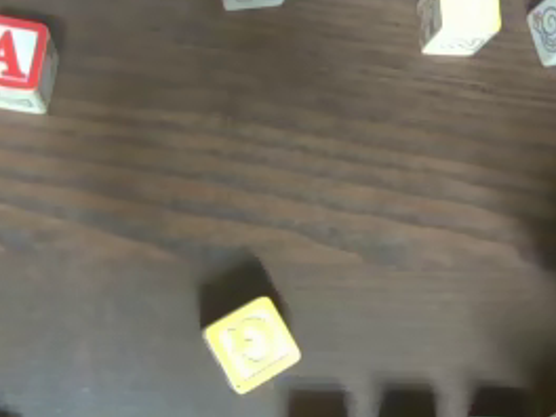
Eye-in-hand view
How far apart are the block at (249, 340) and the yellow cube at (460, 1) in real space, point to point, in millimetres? 185 millimetres.
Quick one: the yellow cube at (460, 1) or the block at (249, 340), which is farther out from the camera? The yellow cube.
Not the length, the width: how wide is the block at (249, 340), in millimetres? 30 millimetres.
